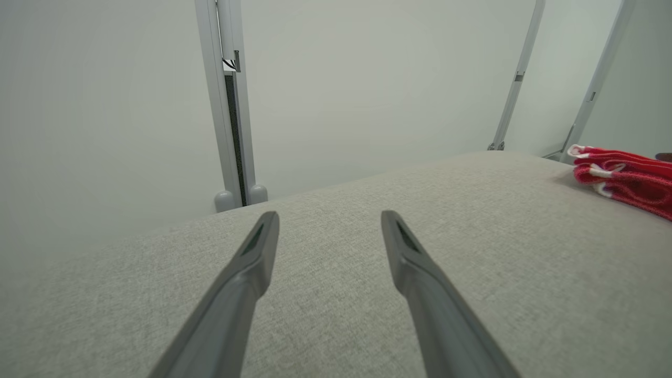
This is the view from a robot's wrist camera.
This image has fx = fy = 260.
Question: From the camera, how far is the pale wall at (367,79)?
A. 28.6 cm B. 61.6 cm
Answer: B

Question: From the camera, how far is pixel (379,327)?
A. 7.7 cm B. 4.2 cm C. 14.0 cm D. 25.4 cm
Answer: C

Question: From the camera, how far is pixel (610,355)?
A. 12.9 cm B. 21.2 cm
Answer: A

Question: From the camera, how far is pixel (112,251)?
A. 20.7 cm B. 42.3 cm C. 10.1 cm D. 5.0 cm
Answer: A

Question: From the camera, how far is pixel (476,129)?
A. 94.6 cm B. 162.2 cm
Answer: A

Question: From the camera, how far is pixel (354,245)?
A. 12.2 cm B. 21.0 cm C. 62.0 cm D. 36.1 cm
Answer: B

